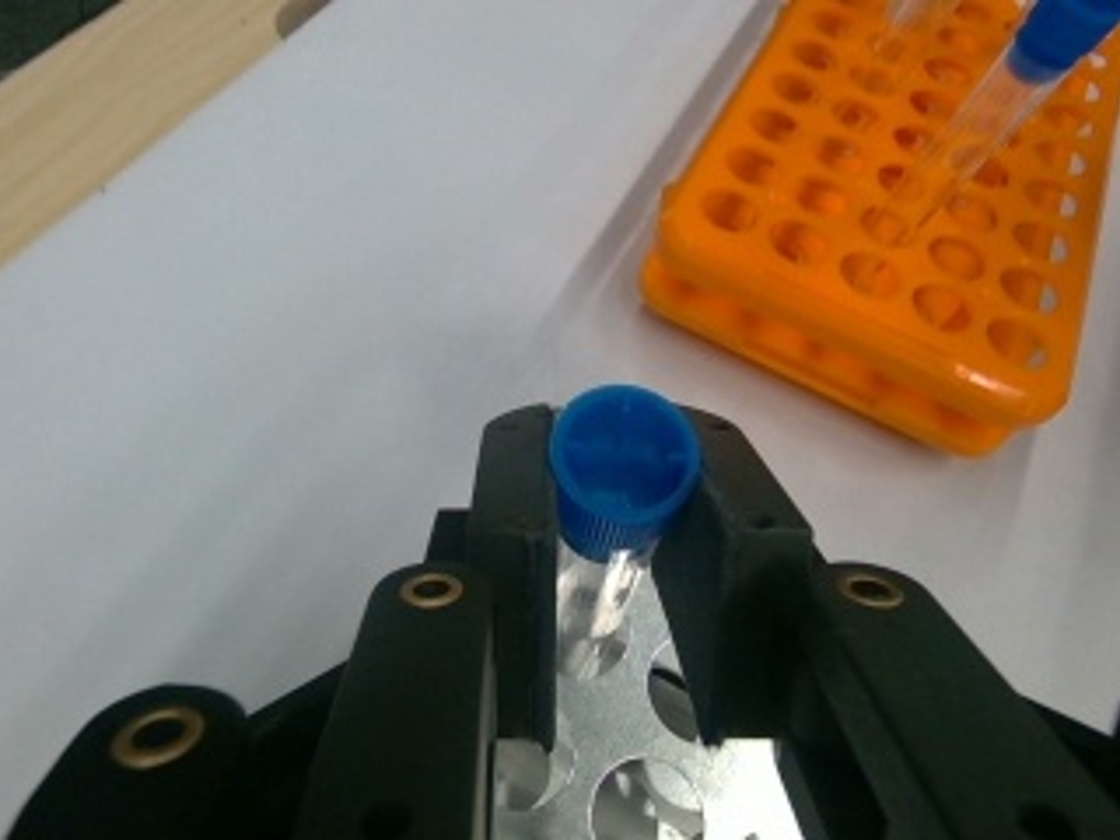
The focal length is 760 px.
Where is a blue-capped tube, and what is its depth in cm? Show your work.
Pixel: (992, 106)
Edge pixels: (973, 87), (1016, 128)
Span in the image = √((1016 - 973)² + (128 - 87)²) = 59 px
Real span ≈ 1.4 cm
Depth = focal length × real span / span in the image = 760 × 1.4 / 59 = 18.0 cm
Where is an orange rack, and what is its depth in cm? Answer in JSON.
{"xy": [925, 327], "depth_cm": 21.2}
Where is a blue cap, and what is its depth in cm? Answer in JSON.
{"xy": [1044, 61], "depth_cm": 16.3}
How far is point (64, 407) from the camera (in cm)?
22.7
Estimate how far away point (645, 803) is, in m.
0.124
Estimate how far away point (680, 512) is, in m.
0.090
